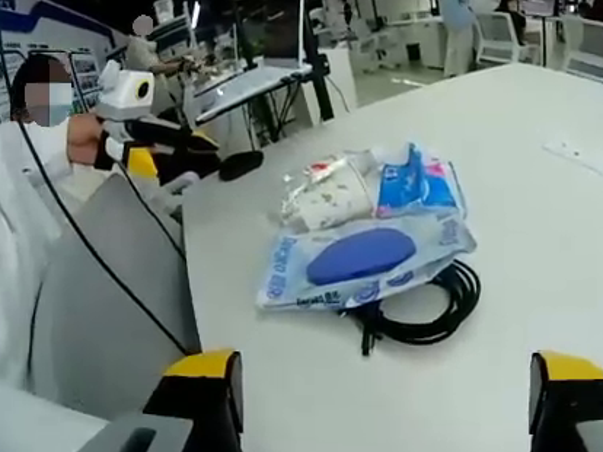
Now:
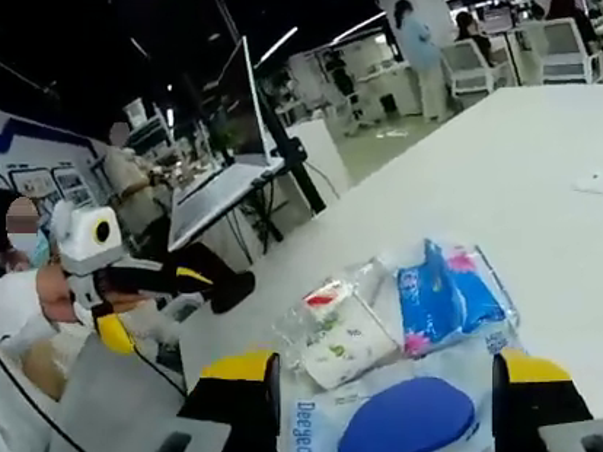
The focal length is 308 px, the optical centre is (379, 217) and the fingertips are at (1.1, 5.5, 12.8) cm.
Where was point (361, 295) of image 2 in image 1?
[355, 166]
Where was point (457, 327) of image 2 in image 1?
[418, 198]
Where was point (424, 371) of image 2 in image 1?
[386, 225]
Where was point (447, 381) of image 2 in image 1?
[401, 230]
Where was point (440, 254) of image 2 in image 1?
[420, 158]
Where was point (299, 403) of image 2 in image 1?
[284, 237]
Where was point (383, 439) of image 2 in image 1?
[342, 263]
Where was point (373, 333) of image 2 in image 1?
[357, 191]
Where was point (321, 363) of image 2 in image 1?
[312, 205]
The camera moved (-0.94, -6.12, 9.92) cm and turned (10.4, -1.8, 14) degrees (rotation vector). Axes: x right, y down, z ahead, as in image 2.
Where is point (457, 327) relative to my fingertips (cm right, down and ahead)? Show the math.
In image 1: (418, 198)
Lens distortion: too large to triangulate
Estimated depth ≈ 24.6 cm
Right of the camera ≈ 6.7 cm
Down from the camera ≈ 9.4 cm
Offset = (right, down, depth) - fingertips = (6.7, 9.4, 24.6) - (1.1, 5.5, 12.8) = (5.6, 3.9, 11.8) cm
Would closing now pinch that exact spot? no
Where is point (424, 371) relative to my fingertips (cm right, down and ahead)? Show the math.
In image 1: (386, 225)
Lens distortion: too large to triangulate
Estimated depth ≈ 23.3 cm
Right of the camera ≈ 3.7 cm
Down from the camera ≈ 12.9 cm
Offset = (right, down, depth) - fingertips = (3.7, 12.9, 23.3) - (1.1, 5.5, 12.8) = (2.6, 7.4, 10.5) cm
Would closing now pinch that exact spot? no
